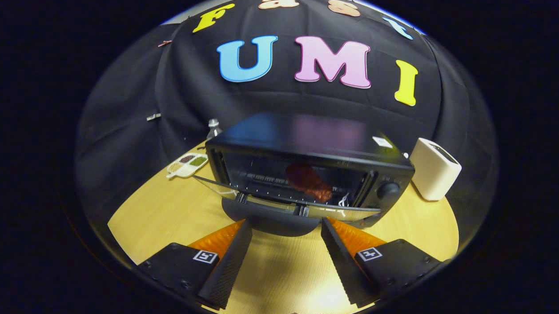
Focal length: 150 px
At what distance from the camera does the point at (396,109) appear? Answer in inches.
20.7 inches.
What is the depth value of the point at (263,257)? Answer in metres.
0.201 metres.
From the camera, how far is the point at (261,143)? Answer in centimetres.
20.6 centimetres.
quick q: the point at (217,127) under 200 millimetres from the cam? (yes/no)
No.
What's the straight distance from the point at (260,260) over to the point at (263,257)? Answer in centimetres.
0.8 centimetres.
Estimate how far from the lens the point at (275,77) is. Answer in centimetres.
59.1 centimetres.
